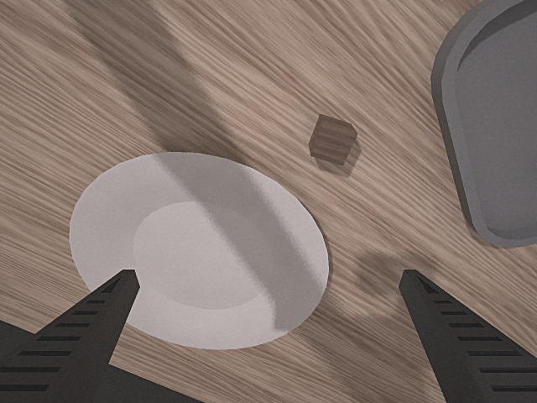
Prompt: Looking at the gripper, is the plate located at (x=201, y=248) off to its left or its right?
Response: Should be left.

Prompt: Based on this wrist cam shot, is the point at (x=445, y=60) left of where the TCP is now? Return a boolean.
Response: False

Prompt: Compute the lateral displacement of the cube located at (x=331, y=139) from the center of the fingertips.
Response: Roughly 4.4 centimetres right for the cube located at (x=331, y=139).

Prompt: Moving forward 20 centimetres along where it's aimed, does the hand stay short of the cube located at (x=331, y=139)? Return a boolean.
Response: False

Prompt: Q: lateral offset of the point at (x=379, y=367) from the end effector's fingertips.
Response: That's 14.2 centimetres right.

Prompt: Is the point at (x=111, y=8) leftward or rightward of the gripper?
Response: Left for the point at (x=111, y=8).

